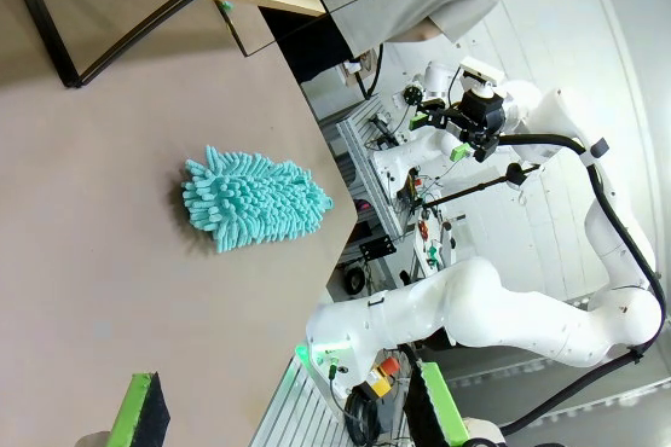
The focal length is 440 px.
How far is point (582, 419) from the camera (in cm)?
260.3
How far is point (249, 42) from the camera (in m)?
0.718
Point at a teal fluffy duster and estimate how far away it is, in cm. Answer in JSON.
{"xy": [244, 198], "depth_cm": 49.6}
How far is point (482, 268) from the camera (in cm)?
73.7
